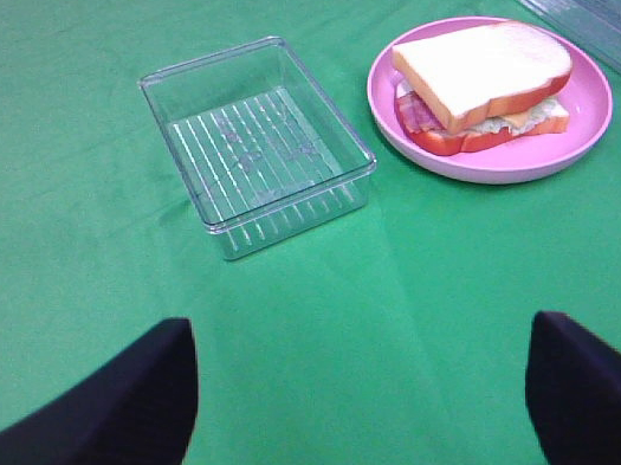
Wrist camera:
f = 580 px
- Do you know how far the fingertips are from the bread slice at 478,73 in inches?
- The fingertips are 16.0 in from the bread slice at 478,73.
- Looking at the gripper, is the plate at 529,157 off to its left or its right?
- Confirmed: right.
- Along the approach axis only, how far from the fingertips to the plate in inches?
- Approximately 14.6 in.
